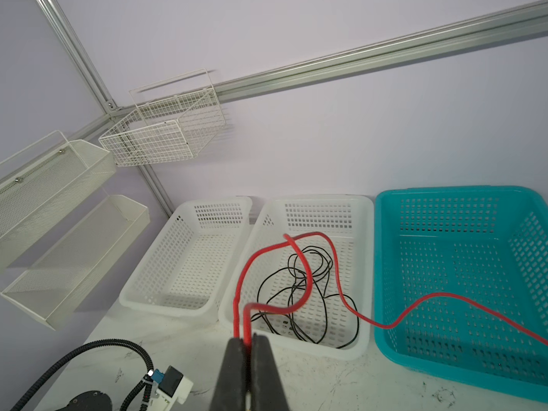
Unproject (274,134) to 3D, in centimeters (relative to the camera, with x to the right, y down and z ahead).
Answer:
(-0.2, -16.1, 63.0)

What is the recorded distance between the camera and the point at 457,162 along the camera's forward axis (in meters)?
0.550

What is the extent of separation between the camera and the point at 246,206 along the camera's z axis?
0.743 metres

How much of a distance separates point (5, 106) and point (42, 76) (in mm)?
114

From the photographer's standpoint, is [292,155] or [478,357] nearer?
[478,357]

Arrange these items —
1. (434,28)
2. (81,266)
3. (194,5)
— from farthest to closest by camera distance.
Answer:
(81,266)
(194,5)
(434,28)

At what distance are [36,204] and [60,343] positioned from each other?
345mm

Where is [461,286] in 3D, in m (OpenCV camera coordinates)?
(0.348, 0.142, 0.535)

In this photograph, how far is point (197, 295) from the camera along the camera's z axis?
0.657 metres

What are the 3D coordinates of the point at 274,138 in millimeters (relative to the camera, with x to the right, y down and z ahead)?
(-2, -152, 636)

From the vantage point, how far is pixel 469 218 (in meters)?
0.588

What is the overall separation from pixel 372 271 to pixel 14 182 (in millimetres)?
765

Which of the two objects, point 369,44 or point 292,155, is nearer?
point 369,44

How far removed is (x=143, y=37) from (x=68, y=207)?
400 millimetres

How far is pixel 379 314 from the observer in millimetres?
423

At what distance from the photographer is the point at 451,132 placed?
1.699 feet

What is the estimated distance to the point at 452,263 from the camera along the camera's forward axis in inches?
22.50

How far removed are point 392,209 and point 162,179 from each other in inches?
28.08

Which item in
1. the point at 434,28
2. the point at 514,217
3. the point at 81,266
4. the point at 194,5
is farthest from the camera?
the point at 81,266

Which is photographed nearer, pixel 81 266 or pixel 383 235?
pixel 383 235

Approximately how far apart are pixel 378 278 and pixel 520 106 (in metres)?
0.344

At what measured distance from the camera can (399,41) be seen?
43.4 cm

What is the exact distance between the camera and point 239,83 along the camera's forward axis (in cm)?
54.0
